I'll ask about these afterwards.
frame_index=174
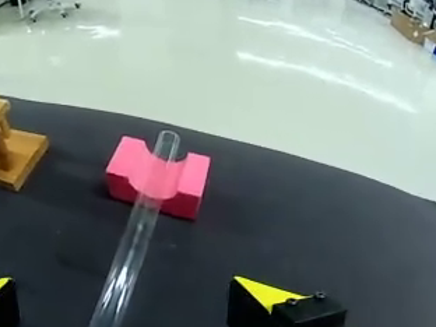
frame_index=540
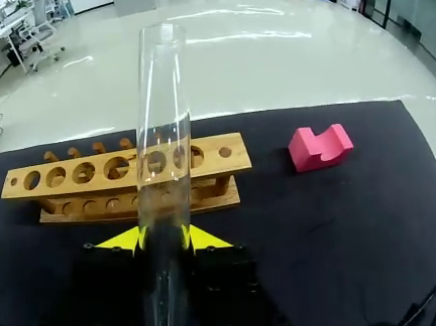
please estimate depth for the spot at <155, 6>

110.0 inches from the camera.

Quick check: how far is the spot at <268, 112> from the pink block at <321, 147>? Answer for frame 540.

Somewhere around 4.1 inches.

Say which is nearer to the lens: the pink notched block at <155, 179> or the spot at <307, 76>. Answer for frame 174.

That would be the pink notched block at <155, 179>.

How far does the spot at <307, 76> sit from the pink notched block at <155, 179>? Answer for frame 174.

Just about 89.5 inches.

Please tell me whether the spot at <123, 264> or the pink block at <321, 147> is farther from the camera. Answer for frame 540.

The pink block at <321, 147> is farther.

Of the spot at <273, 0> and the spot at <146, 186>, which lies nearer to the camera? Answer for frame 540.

The spot at <146, 186>.

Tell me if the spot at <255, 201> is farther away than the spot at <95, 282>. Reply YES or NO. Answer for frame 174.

YES

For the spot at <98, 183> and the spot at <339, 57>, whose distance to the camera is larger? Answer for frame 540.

The spot at <339, 57> is further.

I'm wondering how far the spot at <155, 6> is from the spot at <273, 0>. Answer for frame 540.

Somewhere around 90.4 inches.

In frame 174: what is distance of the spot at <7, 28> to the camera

85.4 inches from the camera.

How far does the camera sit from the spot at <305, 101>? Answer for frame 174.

Looks like 77.9 inches.

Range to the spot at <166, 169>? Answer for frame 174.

Somewhere near 9.8 inches.

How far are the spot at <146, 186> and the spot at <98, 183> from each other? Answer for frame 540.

Approximately 3.2 inches.

